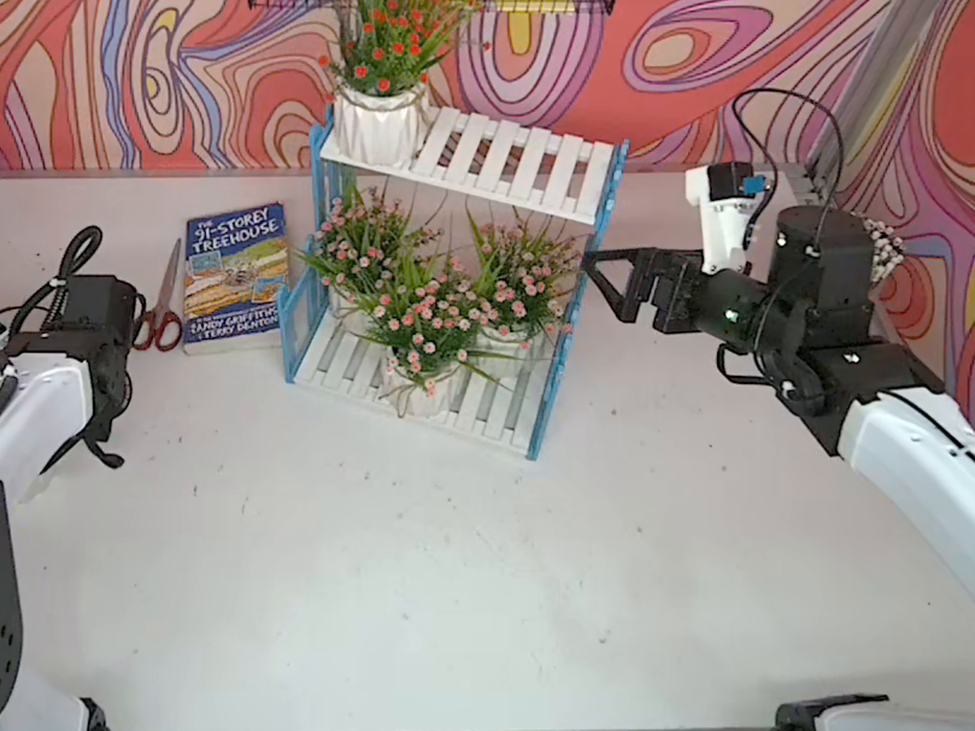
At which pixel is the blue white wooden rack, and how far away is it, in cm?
(441, 290), 88.2 cm
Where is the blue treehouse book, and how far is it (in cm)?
(238, 292), 106.7 cm
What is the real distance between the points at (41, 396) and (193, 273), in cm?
49.9
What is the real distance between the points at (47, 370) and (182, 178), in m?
0.649
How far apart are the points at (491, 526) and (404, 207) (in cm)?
34.9
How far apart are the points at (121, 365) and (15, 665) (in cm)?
26.4
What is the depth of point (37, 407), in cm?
58.1
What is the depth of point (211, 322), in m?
1.038
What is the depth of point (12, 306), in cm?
80.6
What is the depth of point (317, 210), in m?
0.948
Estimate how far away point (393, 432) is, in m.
0.967
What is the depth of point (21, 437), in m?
0.550
